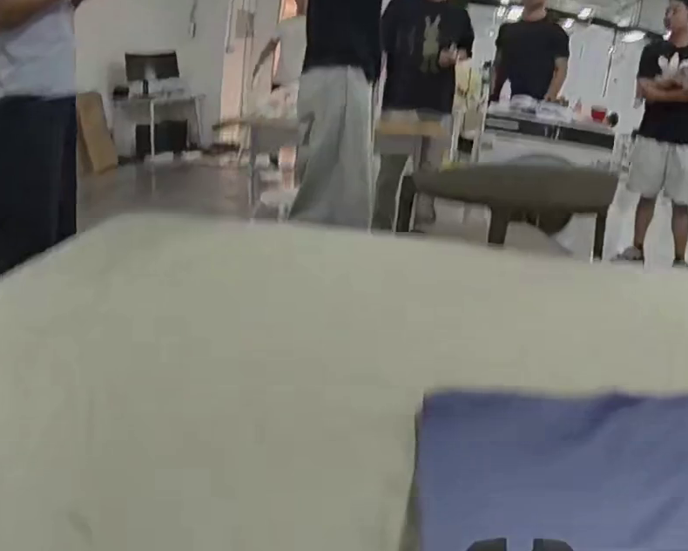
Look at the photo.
[request] What's the distance to point <198, 76> from the camera position? Tell me briefly.
[reply] Depth: 633.2 cm.
[request] Estimate depth: point <240, 309>. Tell me briefly.
[reply] Point <240, 309> sits about 70.7 cm away.
[request] the depth at point <146, 447>? Tell me briefly.
[reply] 43.7 cm.
[request] What depth would a depth sensor at the camera report for point <555, 274>? Tell me briefly.
[reply] Maybe 89.2 cm.
[request] Tell me the distance from the viewpoint to point <580, 455>. Tell me briefly.
[reply] 40.3 cm from the camera.
